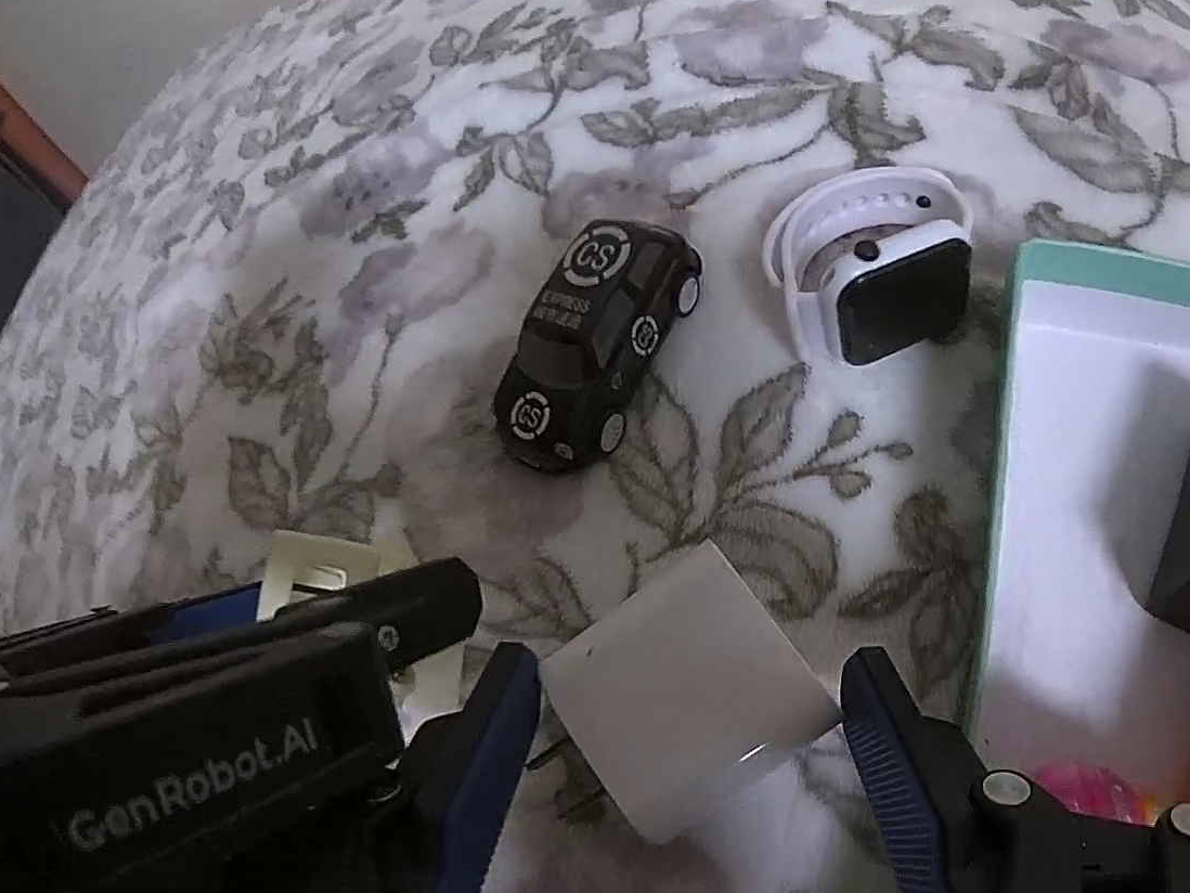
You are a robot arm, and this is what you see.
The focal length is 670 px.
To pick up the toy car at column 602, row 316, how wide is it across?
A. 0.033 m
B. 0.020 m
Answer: A.
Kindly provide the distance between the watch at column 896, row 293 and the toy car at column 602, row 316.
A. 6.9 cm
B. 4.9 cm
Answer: A.
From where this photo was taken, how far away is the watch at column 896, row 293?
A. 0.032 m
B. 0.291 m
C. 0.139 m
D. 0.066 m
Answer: C.
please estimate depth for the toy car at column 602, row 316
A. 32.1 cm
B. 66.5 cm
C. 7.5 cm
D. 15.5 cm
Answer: D.
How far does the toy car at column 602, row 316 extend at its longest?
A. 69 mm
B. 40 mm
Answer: A.
